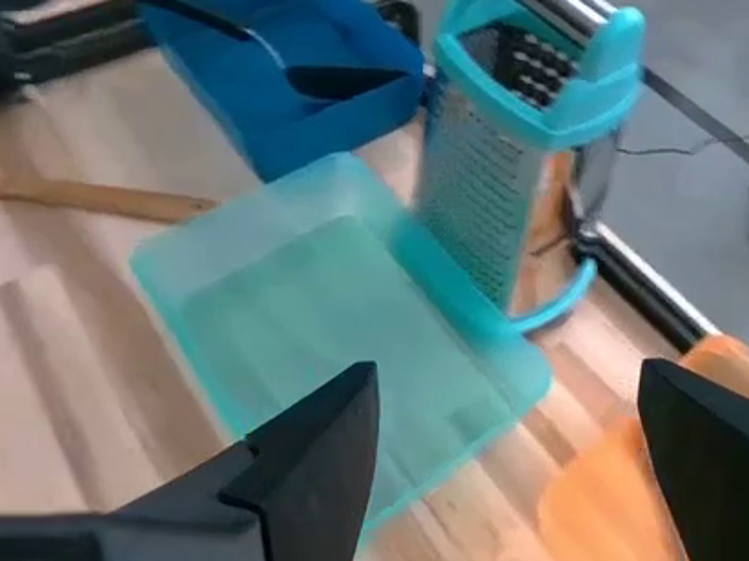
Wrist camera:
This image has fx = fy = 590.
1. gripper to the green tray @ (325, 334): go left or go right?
Left.
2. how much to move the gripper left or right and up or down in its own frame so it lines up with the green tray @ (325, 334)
Left: 119 mm and down: 145 mm.
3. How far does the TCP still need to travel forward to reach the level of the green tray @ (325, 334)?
319 mm.
